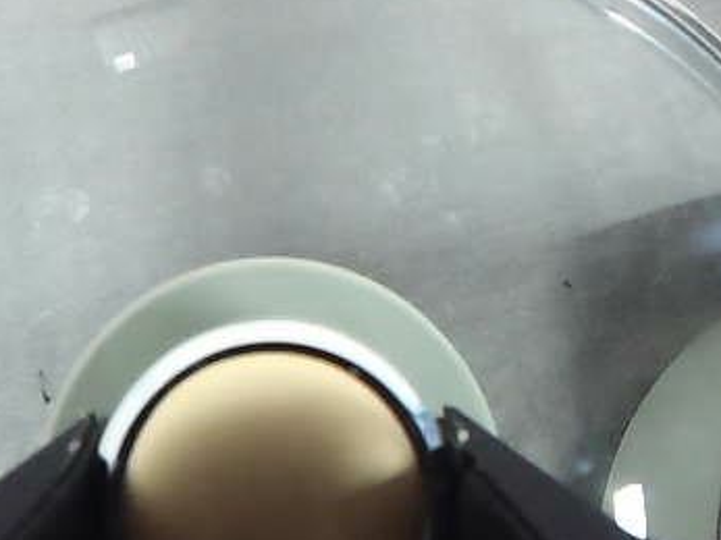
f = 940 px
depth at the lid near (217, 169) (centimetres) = 45
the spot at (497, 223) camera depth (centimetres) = 45
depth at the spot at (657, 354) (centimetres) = 43
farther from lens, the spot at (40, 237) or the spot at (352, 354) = spot at (40, 237)
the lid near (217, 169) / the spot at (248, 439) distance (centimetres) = 35
